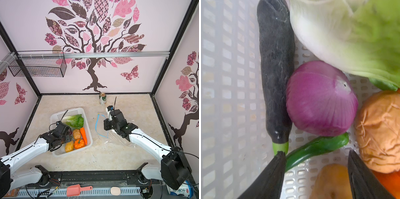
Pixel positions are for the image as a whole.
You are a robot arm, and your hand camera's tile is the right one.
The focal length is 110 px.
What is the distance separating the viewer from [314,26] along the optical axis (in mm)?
92

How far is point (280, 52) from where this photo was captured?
112mm

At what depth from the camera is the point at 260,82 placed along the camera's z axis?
13.6 centimetres

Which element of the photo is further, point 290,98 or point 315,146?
point 315,146

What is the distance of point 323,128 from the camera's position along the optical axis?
9.7 centimetres

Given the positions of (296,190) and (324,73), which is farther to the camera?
(296,190)

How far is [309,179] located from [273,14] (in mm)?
183

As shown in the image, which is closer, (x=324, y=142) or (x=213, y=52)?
(x=213, y=52)

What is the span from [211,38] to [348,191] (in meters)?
0.159

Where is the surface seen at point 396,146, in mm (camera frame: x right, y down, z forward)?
(86, 40, 91)

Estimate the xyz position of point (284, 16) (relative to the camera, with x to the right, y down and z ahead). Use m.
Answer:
(-0.016, -0.079, 0.112)

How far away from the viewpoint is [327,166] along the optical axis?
14.2 cm

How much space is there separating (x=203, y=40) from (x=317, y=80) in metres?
0.084

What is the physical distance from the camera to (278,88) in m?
0.113

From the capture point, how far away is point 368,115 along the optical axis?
0.103 metres

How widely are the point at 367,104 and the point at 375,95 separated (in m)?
0.013

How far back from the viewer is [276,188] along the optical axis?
0.270 feet
